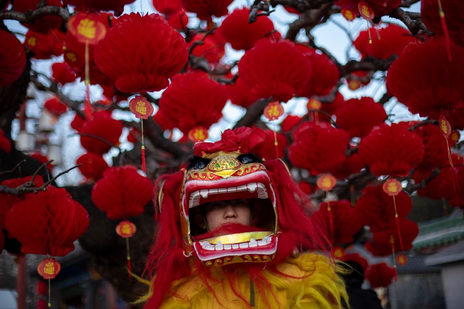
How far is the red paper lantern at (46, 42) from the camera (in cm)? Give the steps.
Opposite edges: (24, 44), (63, 44)
True span ≈ 35.4 cm
Span in the image = 63 - 24 = 39 px
Focal length ≈ 420 px
Distance = focal length × true span / span in the image = 420 × 35.4 / 39 = 381.2 cm
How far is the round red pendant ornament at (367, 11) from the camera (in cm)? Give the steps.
Opposite edges: (358, 3), (372, 19)
True span ≈ 13.3 cm
Span in the image = √((372 - 358)² + (19 - 3)²) = 21 px
Distance = focal length × true span / span in the image = 420 × 13.3 / 21 = 266.0 cm
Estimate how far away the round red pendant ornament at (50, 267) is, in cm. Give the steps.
Opposite edges: (36, 268), (60, 268)
True span ≈ 15.9 cm
Span in the image = 60 - 36 = 24 px
Distance = focal length × true span / span in the image = 420 × 15.9 / 24 = 278.2 cm
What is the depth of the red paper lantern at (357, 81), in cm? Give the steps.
Opposite edges: (347, 85), (372, 73)
True span ≈ 40.1 cm
Span in the image = √((372 - 347)² + (85 - 73)²) = 28 px
Distance = focal length × true span / span in the image = 420 × 40.1 / 28 = 601.5 cm
